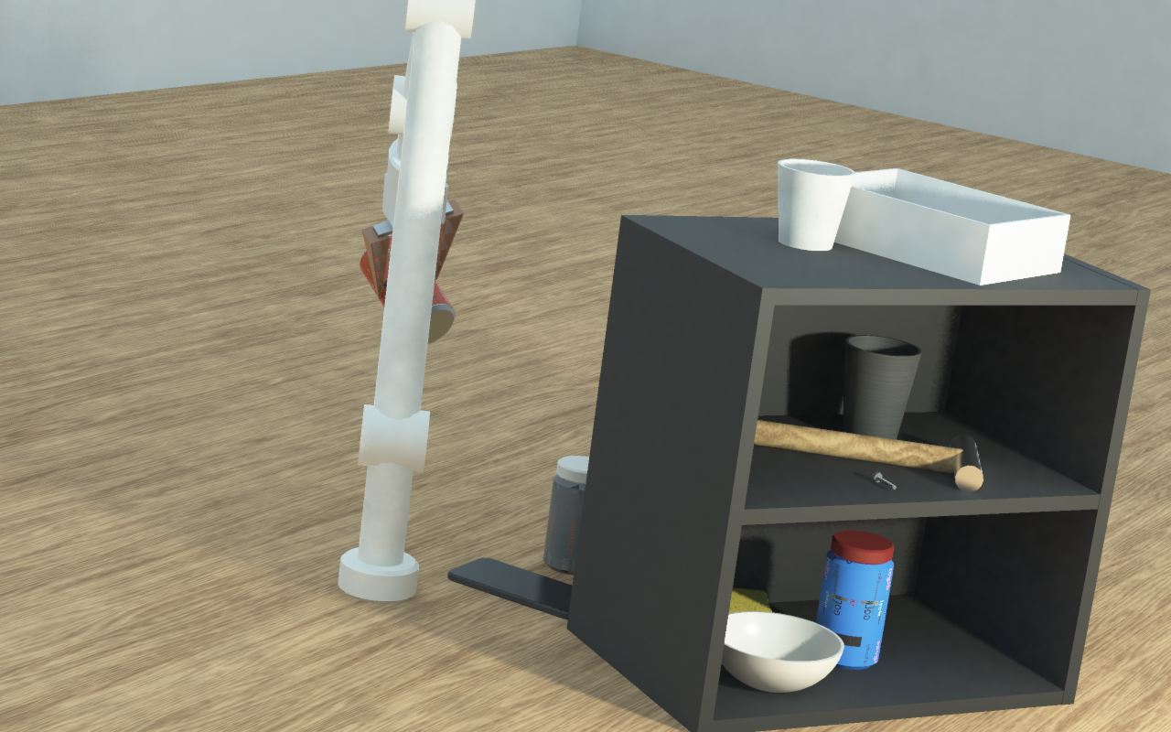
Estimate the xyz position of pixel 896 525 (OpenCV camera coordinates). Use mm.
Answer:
(333, 171, 2834)

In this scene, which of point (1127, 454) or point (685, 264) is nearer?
point (685, 264)

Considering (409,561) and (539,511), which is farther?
(539,511)

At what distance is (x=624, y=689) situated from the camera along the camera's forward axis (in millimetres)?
2542

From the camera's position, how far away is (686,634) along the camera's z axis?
2465mm

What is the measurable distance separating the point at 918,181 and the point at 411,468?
58.6 centimetres

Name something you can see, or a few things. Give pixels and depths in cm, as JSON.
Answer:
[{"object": "phone", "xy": [515, 585], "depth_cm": 276.1}, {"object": "bin", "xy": [948, 233], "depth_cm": 248.4}]

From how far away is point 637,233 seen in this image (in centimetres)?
254.1

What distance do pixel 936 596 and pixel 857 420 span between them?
0.943 feet

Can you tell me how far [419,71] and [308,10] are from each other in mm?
3097

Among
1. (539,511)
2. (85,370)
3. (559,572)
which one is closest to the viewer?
(559,572)

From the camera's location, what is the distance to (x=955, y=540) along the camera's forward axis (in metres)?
2.804

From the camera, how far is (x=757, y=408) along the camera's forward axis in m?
2.374

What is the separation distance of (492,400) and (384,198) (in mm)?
592

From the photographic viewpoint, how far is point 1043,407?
8.757ft

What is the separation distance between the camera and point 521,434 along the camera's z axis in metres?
3.320

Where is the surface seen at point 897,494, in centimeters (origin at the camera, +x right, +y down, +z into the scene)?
(29.6, 12.2, 250.6)

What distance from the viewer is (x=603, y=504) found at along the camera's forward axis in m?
2.608
